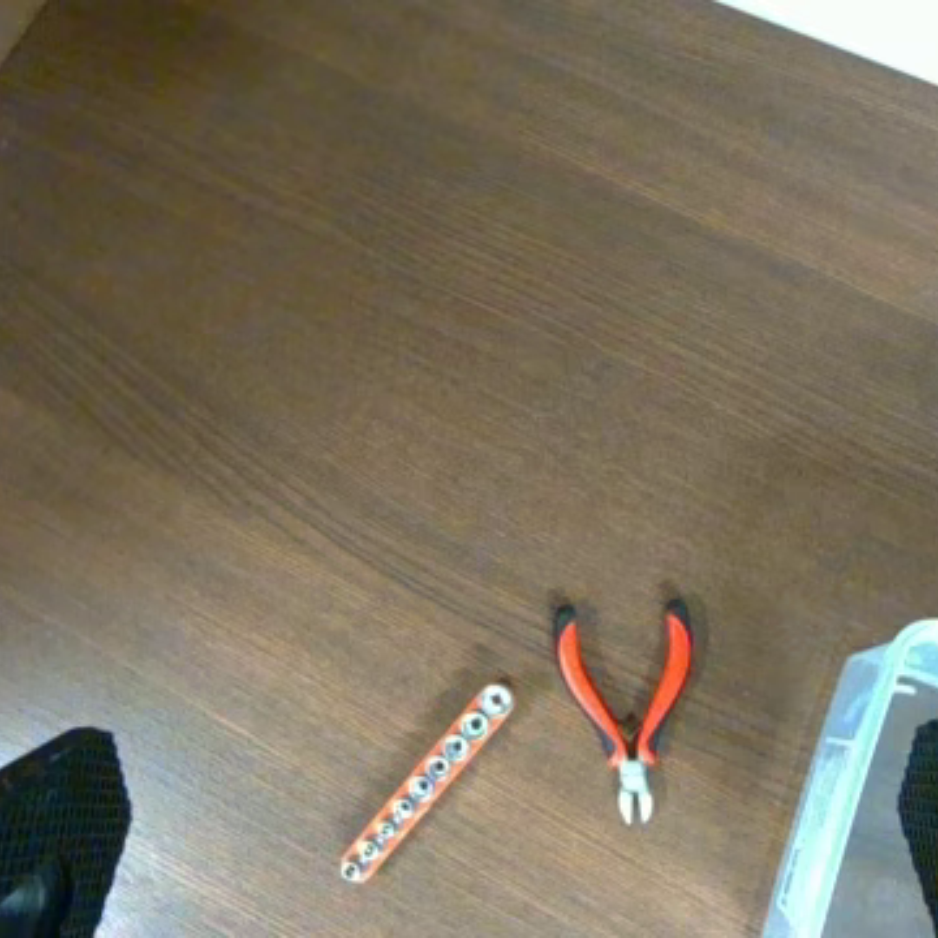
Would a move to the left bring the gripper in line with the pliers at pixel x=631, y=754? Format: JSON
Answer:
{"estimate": false}
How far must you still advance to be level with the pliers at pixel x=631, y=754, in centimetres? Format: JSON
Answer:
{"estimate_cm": 24.8}
